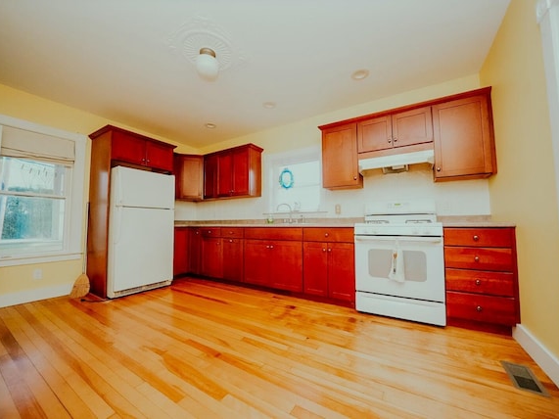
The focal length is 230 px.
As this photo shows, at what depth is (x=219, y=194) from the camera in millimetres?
3955

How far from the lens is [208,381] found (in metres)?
1.32

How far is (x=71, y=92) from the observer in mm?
2773

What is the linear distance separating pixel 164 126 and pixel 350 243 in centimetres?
336

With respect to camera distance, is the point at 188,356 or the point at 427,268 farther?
the point at 427,268

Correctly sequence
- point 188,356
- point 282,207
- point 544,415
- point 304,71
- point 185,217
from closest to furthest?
point 544,415
point 188,356
point 304,71
point 282,207
point 185,217

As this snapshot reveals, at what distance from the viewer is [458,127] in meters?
2.19

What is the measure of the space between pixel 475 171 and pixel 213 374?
2.73m

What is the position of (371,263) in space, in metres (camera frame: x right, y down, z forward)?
(0.92, 0.54, 2.22)

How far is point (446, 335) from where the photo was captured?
5.80 ft

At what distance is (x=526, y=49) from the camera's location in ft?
4.68

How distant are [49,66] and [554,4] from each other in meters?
3.87

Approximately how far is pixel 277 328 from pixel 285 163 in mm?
2485

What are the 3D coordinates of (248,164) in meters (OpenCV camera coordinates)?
(-0.49, -0.72, 3.69)

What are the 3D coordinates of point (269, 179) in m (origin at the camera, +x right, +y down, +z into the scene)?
(-0.15, -0.50, 3.78)

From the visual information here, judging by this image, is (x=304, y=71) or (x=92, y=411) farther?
(x=304, y=71)

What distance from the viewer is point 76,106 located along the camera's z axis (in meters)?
3.10

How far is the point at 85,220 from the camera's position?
10.5ft

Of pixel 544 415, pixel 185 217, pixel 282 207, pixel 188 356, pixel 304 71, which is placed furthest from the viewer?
pixel 185 217

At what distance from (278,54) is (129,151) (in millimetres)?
2297

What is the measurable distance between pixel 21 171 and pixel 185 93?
2171 millimetres

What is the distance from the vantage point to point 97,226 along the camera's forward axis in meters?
3.04

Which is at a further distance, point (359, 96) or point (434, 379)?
point (359, 96)
